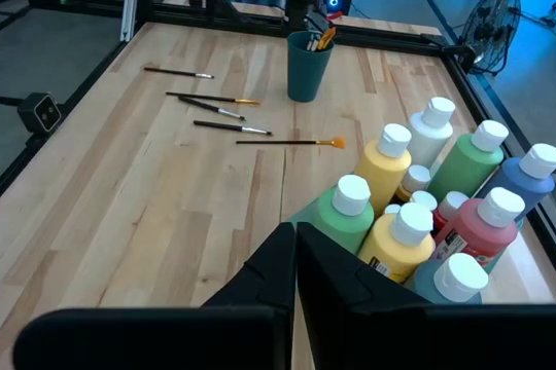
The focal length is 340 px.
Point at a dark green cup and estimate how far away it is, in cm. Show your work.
Location: (307, 62)
Edge pixels: (310, 32), (310, 101)
Size in pixels = 101 − 32 = 69 px
True size ≈ 11.9 cm
Distance from the camera = focal length × true size ÷ size in pixels = 340 × 11.9 ÷ 69 = 58.6 cm
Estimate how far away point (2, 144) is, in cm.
164.0
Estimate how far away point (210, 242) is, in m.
0.410
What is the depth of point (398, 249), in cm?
26.1
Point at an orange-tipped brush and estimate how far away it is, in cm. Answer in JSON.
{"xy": [337, 142], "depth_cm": 55.8}
